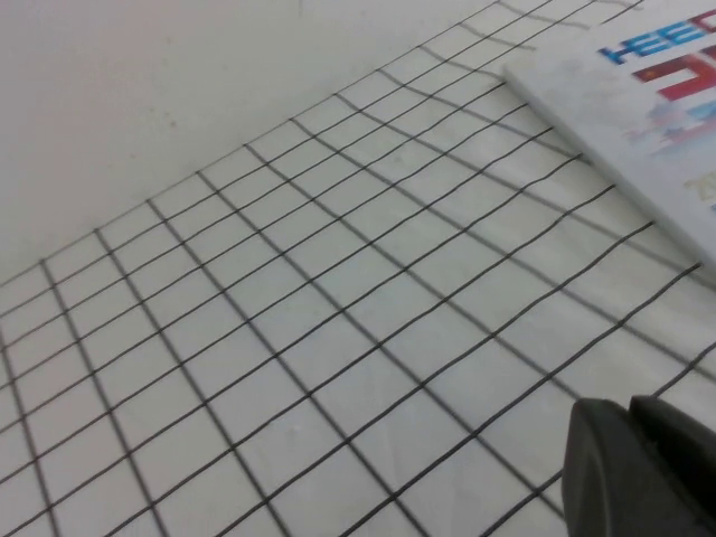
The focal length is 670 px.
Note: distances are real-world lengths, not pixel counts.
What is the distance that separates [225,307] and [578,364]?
208 mm

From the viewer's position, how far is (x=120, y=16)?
1.472 feet

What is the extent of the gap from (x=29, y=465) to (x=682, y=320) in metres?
0.342

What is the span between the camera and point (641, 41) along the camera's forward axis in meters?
0.497

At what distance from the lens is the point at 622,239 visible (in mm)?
373

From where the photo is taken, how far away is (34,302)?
0.465 meters

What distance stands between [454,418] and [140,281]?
241 millimetres

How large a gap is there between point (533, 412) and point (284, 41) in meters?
0.353

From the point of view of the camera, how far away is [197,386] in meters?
0.373

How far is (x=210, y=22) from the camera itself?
0.486 meters

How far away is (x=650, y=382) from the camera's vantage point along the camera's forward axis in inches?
12.10

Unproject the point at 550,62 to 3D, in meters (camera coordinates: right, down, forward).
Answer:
(0.148, -0.162, 0.511)

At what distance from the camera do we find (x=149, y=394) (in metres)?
0.378

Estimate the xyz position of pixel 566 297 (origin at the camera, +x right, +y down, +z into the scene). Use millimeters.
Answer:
(111, 10, 354)

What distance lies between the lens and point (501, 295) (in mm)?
366

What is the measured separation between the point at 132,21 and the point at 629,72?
340 millimetres

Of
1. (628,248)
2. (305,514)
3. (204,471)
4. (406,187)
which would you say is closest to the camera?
(305,514)

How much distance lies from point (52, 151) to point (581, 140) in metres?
0.354

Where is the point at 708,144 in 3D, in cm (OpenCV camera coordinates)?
(20.6, -7.7, 39.5)

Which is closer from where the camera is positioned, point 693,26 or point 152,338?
point 152,338

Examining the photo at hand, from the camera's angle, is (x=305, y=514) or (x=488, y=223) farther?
(x=488, y=223)

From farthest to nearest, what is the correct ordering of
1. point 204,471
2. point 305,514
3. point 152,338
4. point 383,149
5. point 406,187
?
point 383,149
point 406,187
point 152,338
point 204,471
point 305,514

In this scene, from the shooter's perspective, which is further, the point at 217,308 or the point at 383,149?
the point at 383,149
